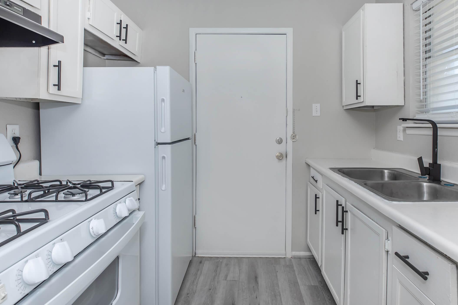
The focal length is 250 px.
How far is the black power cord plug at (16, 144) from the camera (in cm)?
144.5
